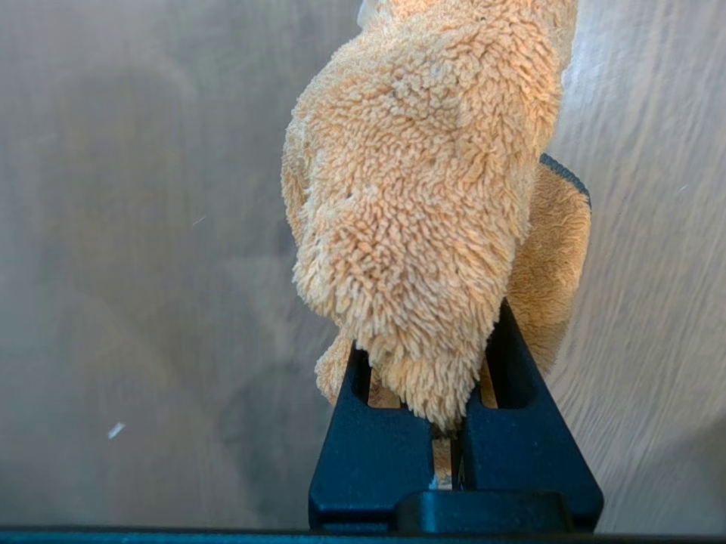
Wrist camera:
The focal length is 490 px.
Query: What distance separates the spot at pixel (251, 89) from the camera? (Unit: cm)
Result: About 31.2 centimeters.
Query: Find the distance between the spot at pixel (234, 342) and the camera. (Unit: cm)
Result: About 39.4 centimeters.
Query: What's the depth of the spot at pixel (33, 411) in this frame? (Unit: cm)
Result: About 43.0 centimeters.
